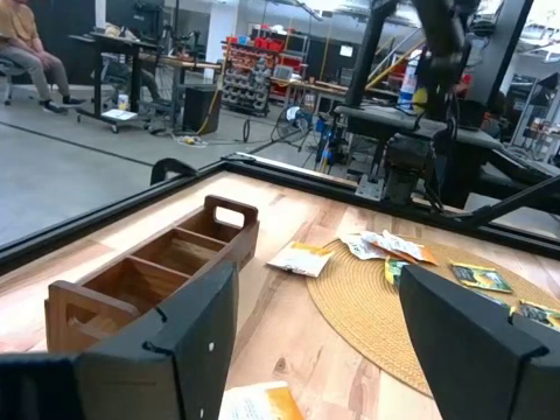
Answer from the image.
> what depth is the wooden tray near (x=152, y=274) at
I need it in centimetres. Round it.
~37 centimetres
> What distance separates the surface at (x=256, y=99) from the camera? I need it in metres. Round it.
~4.61 metres
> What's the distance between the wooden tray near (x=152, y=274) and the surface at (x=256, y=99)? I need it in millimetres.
~4469 millimetres
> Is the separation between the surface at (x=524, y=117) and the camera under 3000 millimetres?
no
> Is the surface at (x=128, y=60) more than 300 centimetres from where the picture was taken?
yes
